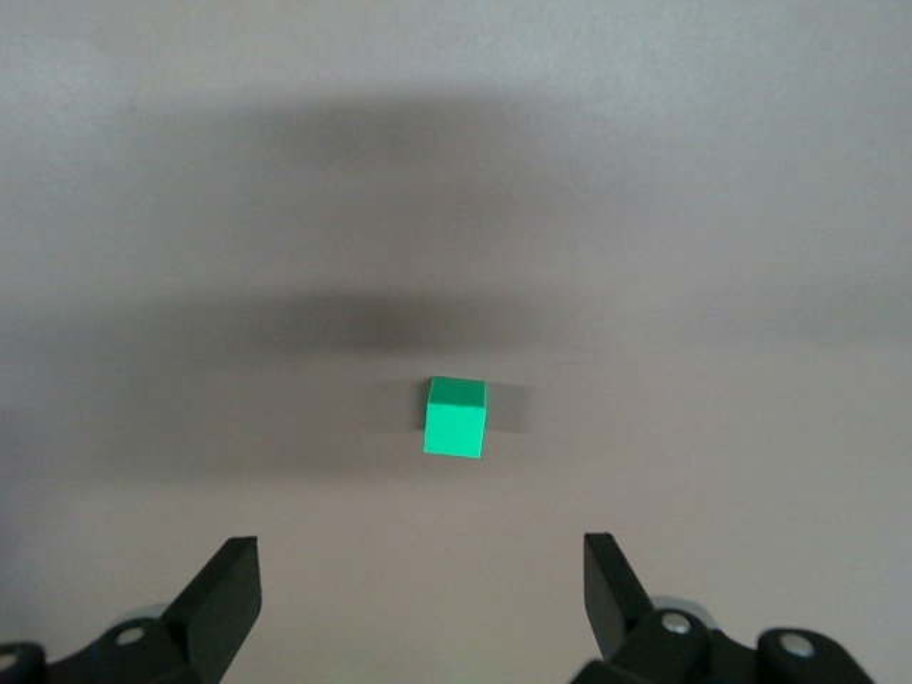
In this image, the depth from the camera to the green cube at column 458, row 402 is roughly 332 mm.
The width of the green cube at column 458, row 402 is 35 mm.
